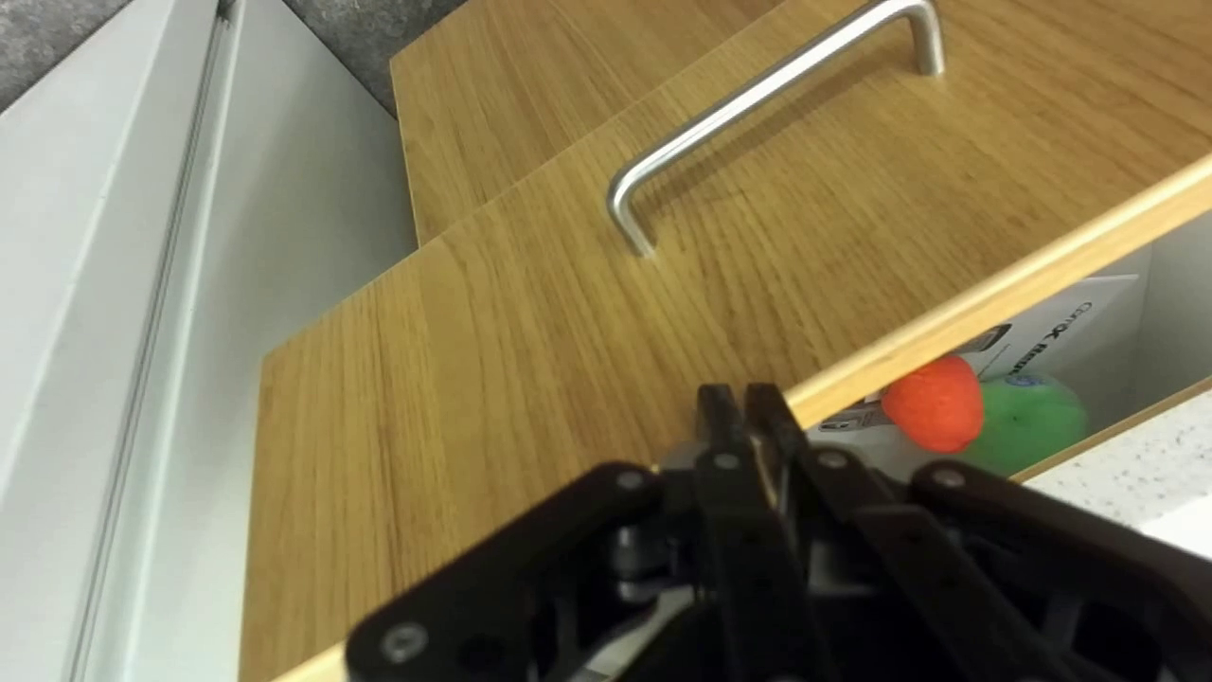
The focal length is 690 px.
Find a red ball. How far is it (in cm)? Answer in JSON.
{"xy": [932, 399], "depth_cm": 38.4}
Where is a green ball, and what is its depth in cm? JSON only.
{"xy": [1033, 408], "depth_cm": 40.4}
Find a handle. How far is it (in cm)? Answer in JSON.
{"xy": [654, 159], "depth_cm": 19.7}
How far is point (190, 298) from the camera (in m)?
0.375
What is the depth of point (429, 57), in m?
0.726
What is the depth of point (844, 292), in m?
0.180
